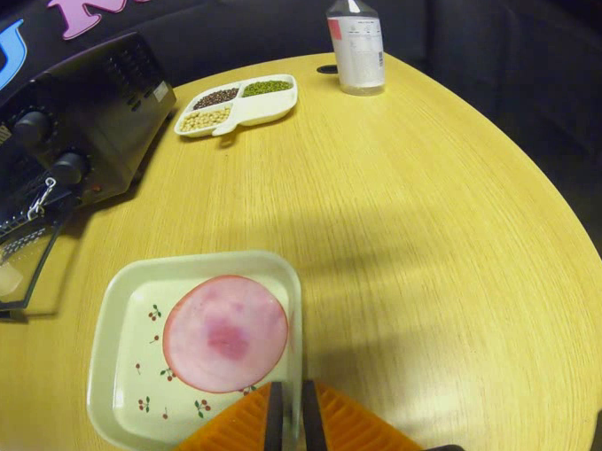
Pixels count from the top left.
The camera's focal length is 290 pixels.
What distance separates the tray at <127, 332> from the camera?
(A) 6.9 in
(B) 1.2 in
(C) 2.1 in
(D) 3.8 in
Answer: (A) 6.9 in
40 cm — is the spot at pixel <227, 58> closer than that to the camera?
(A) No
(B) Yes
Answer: (A) No
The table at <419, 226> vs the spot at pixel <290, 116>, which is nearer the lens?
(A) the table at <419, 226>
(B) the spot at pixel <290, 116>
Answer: (A) the table at <419, 226>
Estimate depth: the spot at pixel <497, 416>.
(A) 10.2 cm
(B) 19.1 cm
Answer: (A) 10.2 cm
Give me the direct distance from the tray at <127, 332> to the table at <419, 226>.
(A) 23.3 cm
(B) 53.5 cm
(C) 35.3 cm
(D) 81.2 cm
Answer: (A) 23.3 cm
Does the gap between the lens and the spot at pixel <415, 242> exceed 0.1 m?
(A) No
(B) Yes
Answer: (B) Yes
